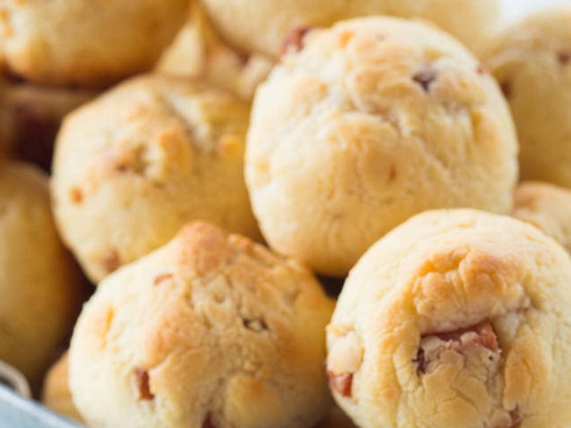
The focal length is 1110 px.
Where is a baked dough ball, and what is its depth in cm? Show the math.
Position in the image: (373, 140)
Edge pixels: (251, 190), (496, 86)
Size in the image = √((496 - 251)² + (190 - 86)²) = 266 px
Actual size ≈ 4.6 cm
Distance = focal length × actual size / size in the image = 1110 × 4.6 / 266 = 19.2 cm
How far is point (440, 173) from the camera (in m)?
0.191
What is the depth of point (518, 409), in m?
0.169
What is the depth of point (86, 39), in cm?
23.4
